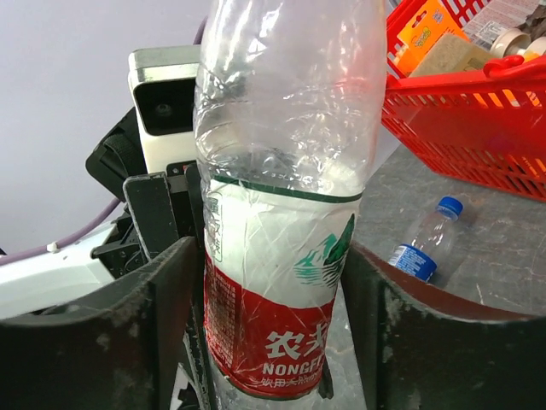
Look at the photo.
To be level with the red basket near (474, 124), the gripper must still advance twenty centimetres.
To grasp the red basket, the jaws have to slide right.
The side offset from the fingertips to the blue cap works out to twenty-five centimetres right.
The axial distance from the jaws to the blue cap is twenty-one centimetres.
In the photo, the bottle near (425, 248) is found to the right of the gripper.
